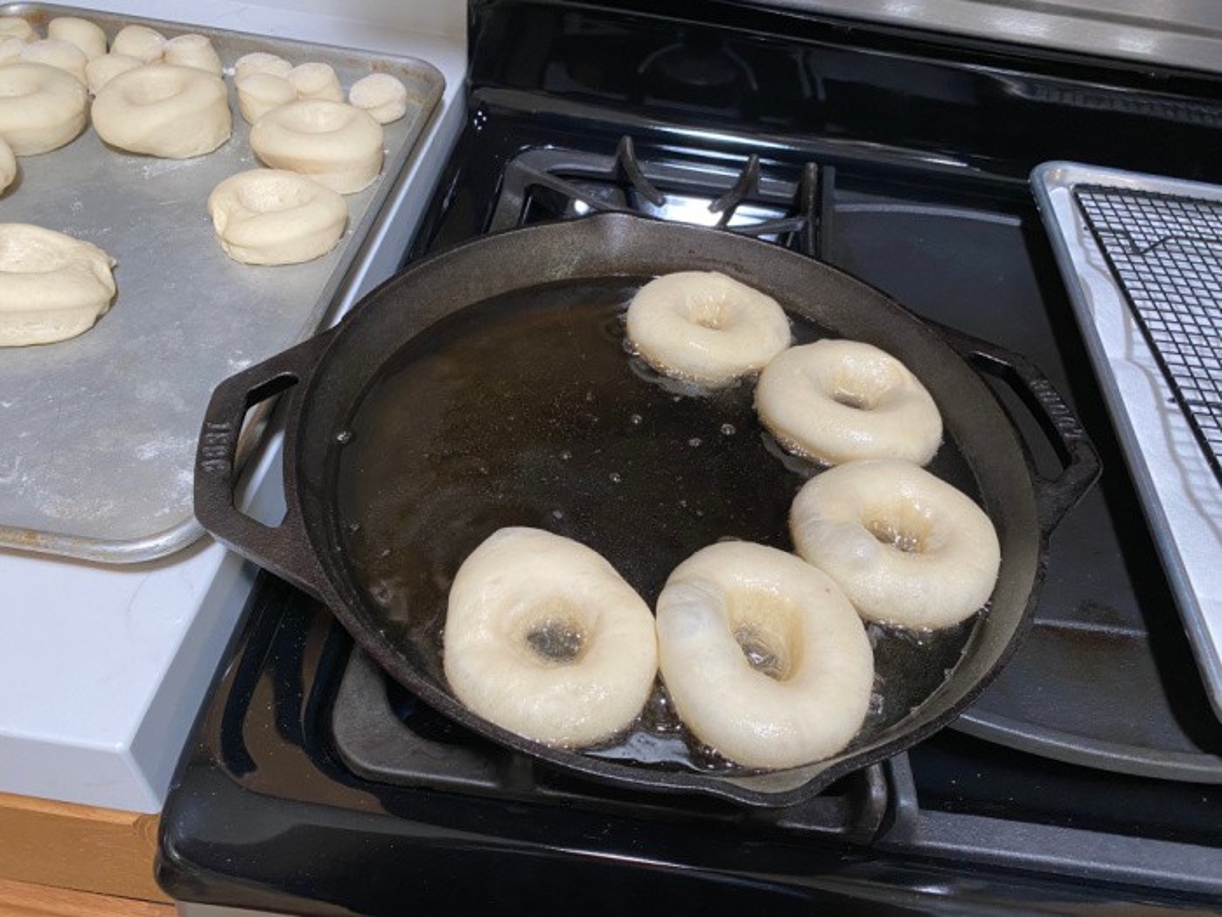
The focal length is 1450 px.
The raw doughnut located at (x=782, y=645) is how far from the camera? 73.2 centimeters.
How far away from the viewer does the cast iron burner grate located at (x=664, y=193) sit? 100.5 centimeters.
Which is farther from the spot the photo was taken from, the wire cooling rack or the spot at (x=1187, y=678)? The wire cooling rack.
